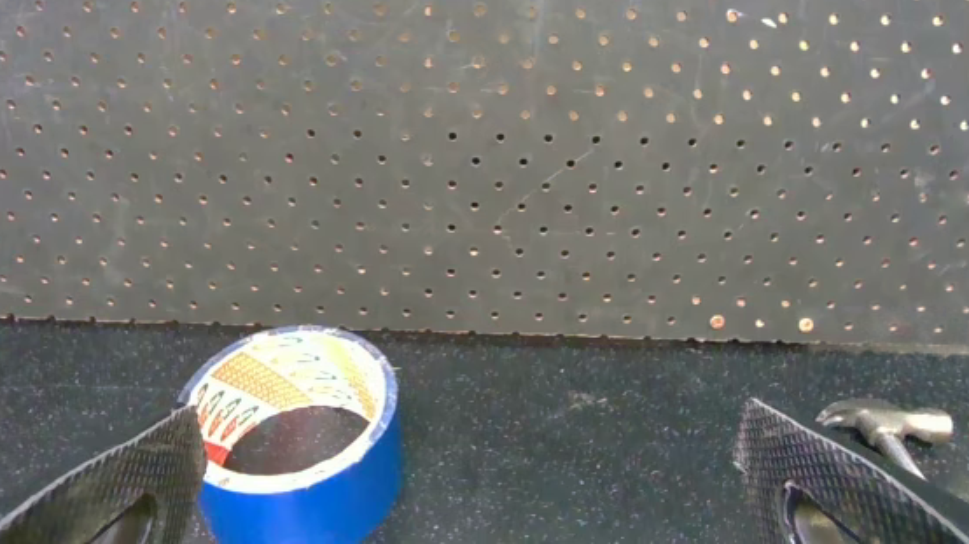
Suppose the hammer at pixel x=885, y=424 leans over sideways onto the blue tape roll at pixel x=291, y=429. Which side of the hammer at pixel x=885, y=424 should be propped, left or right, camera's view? left
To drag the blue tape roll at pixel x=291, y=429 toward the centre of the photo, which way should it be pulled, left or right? right
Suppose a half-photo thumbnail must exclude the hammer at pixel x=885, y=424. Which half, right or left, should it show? left
